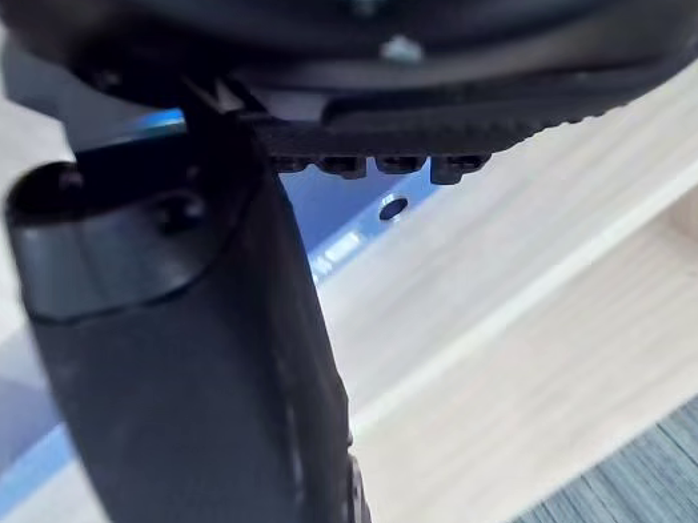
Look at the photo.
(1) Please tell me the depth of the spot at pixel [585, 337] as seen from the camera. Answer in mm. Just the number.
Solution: 557
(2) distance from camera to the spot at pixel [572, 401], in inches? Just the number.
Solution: 21.2
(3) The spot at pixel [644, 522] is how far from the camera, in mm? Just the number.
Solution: 487
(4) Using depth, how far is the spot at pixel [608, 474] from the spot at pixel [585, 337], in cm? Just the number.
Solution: 17.2
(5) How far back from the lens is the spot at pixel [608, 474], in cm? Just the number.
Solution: 52.8
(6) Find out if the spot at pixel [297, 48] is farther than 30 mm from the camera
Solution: Yes
